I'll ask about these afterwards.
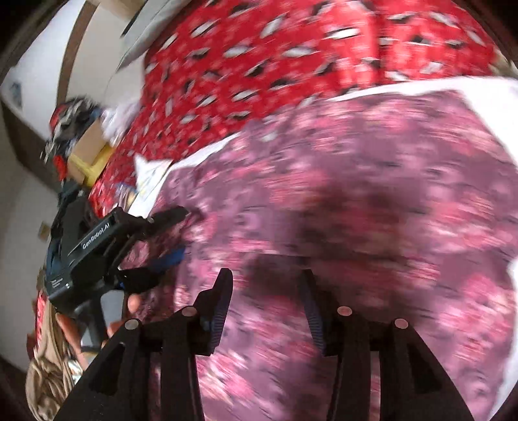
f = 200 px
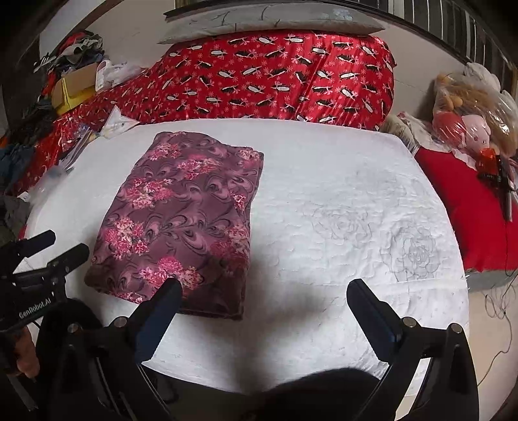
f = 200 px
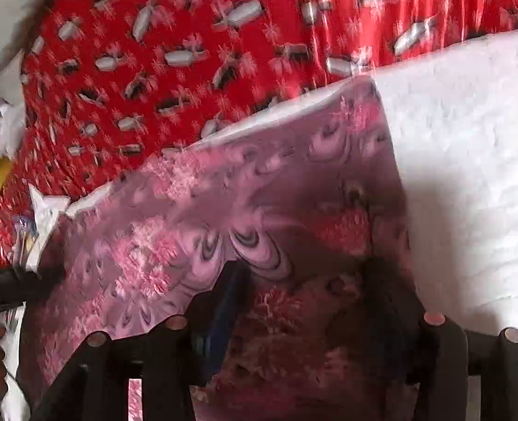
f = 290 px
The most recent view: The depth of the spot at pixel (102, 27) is 25 cm.
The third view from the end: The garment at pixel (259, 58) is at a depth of 26 cm.
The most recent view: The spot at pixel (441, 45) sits 21 cm from the camera.
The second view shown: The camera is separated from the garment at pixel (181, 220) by 21 cm.
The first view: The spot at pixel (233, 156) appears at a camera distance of 28 cm.
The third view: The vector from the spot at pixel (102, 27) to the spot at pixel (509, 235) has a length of 40 cm.
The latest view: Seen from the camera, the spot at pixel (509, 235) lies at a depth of 8 cm.
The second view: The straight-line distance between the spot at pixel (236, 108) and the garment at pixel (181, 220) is 52 cm.
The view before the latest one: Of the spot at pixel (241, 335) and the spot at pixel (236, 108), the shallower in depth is the spot at pixel (241, 335).
